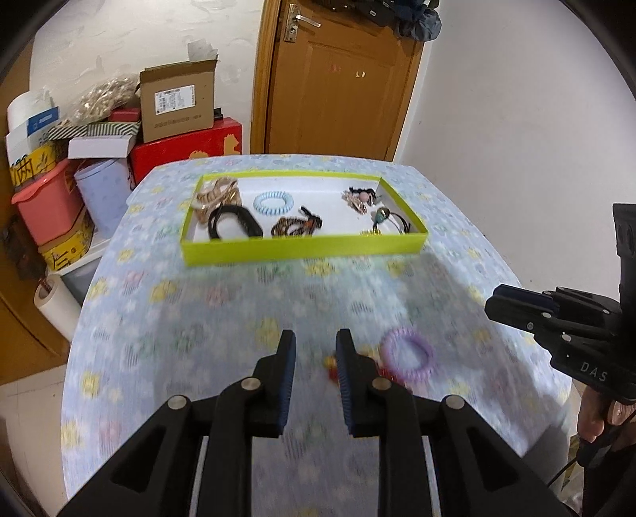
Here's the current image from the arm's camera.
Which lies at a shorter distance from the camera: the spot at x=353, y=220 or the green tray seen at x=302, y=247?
The green tray seen at x=302, y=247
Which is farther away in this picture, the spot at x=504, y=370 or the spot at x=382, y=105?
The spot at x=382, y=105
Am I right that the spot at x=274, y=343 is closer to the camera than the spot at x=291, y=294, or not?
Yes
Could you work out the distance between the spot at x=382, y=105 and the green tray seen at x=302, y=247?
About 124.5 cm
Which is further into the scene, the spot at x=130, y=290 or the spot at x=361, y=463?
The spot at x=130, y=290
